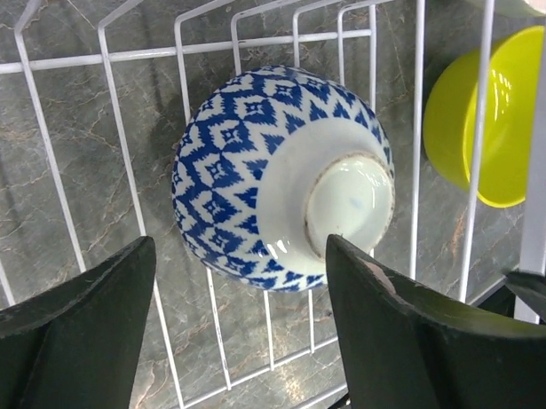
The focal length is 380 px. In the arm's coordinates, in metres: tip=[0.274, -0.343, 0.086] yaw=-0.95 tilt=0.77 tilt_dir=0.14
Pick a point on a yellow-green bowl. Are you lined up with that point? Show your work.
Yellow-green bowl: pixel (502, 116)
Going straight down, the gripper lands at: (234, 241)
Gap right in the picture: about 0.238 m
Gap up in the picture: about 0.049 m
Picture right, in the arm's axes = (cos(yaw), sin(yaw)) = (cos(-0.95), sin(-0.95)) = (0.582, -0.813)
Picture up, in the arm's axes = (-sin(yaw), cos(yaw)) = (0.813, 0.582)
Move = gap right * picture right + gap up * picture up = 0.238 * (0.582, -0.813) + 0.049 * (0.813, 0.582) = (0.178, -0.165) m
Goal = tip + move = (0.274, -0.343) + (0.178, -0.165) = (0.452, -0.508) m
Distance to move = sqrt(0.178^2 + (-0.165)^2) = 0.243 m
Lined up (within 0.02 m)? 0.243 >= 0.02, so no
